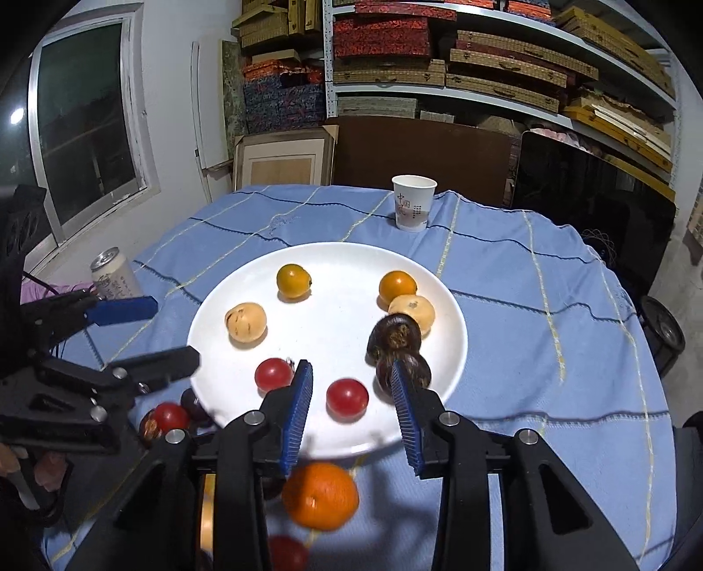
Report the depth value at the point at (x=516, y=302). about 30.0 cm
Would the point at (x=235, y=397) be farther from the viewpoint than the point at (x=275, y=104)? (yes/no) no
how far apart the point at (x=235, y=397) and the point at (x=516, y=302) about 33.0 cm
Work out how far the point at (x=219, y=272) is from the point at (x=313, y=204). about 25.7 cm
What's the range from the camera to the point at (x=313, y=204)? about 52.9 cm
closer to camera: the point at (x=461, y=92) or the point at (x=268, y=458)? the point at (x=268, y=458)
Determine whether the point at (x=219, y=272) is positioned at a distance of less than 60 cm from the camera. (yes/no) yes
